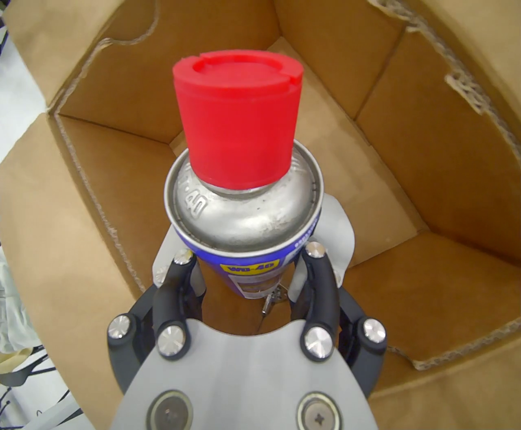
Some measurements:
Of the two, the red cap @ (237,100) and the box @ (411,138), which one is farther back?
box
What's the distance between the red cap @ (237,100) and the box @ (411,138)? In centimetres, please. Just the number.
15.6
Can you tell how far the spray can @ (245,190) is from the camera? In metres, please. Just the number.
0.061
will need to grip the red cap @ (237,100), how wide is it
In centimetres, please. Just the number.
3.1
